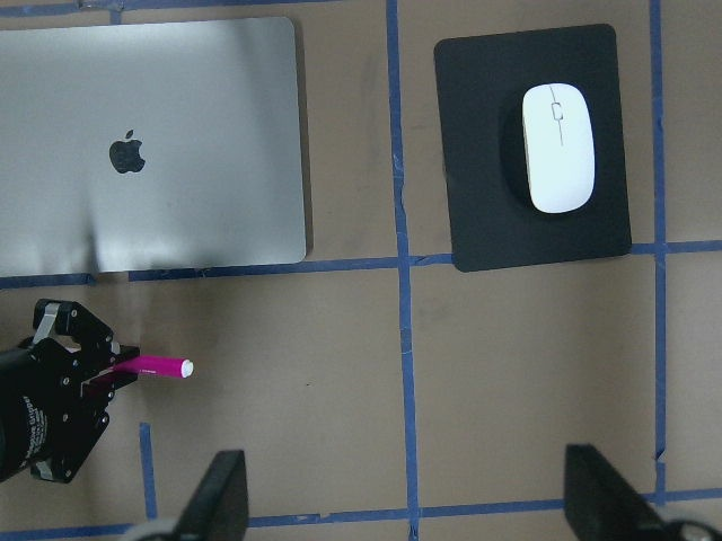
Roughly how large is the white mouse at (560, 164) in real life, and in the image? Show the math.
Physical size ≈ 11.0 cm
Opposite edges: (553, 83), (565, 211)
Apparent size = √((565 - 553)² + (211 - 83)²) = 129 px
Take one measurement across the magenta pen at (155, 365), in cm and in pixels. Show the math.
Physical size ≈ 5.8 cm
Opposite edges: (121, 362), (193, 369)
Apparent size = √((193 - 121)² + (369 - 362)²) = 72 px
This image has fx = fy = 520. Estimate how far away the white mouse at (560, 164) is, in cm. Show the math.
Depth = focal length · physical size / apparent size = 520 · 11.0 / 129 = 44.3 cm
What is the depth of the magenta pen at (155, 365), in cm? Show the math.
Depth = focal length · physical size / apparent size = 520 · 5.8 / 72 = 41.9 cm
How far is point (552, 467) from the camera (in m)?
0.493
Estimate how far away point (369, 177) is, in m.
0.464
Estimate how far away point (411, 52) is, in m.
0.455
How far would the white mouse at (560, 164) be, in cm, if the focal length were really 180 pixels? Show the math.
Depth = focal length · physical size / apparent size = 180 · 11.0 / 129 = 15.3 cm
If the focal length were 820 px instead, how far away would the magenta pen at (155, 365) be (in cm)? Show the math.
Depth = focal length · physical size / apparent size = 820 · 5.8 / 72 = 66.1 cm
